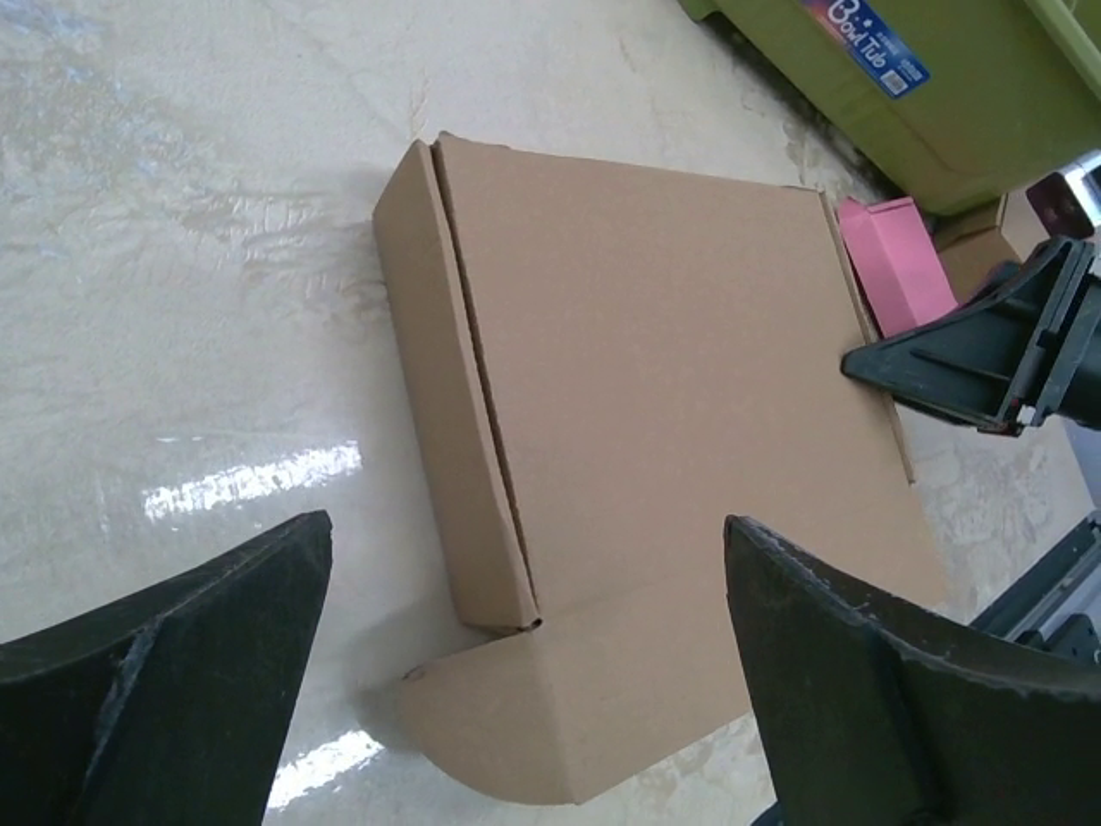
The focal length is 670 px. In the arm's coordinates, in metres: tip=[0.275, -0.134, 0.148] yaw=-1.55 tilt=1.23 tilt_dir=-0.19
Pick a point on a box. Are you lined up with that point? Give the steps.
Box: at (625, 336)
Going straight down, the gripper lands at: (356, 579)
Error right in the picture ~ 0.086 m
Error up in the picture ~ 0.098 m
Picture right, in the arm's axes = (cos(yaw), sin(yaw)) = (cos(-1.55), sin(-1.55)) = (0.021, -1.000)
Picture up, in the arm's axes = (-sin(yaw), cos(yaw)) = (1.000, 0.021)
Move = error right * picture right + error up * picture up = 0.086 * (0.021, -1.000) + 0.098 * (1.000, 0.021) = (0.100, -0.084) m
New position = tip + move = (0.275, -0.134) + (0.100, -0.084) = (0.375, -0.218) m
Distance to move = sqrt(0.100**2 + (-0.084)**2) = 0.131 m
Lined up (within 0.02 m)? 0.131 >= 0.02, so no
